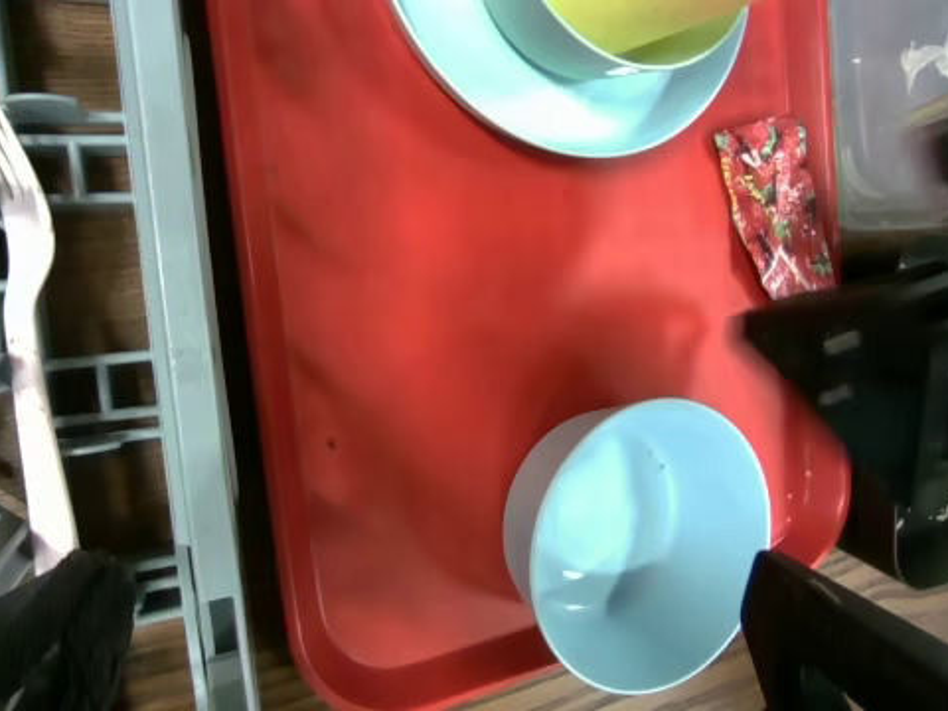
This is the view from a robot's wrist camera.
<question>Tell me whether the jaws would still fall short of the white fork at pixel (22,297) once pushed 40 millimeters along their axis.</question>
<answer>yes</answer>
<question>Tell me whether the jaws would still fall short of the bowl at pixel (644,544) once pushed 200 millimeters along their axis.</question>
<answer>no</answer>
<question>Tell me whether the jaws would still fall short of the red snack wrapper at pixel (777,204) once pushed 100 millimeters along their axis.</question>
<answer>yes</answer>
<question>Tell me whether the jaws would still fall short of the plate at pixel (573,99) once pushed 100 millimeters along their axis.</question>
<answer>yes</answer>
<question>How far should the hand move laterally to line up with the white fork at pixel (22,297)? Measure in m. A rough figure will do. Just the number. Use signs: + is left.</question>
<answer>+0.12</answer>
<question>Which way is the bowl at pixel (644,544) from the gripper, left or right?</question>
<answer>right</answer>
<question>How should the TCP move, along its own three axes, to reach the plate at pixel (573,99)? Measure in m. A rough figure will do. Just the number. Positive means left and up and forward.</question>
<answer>-0.06, +0.05, +0.23</answer>
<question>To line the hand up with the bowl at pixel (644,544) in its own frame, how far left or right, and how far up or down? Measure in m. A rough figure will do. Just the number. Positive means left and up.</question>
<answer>-0.10, -0.14</answer>
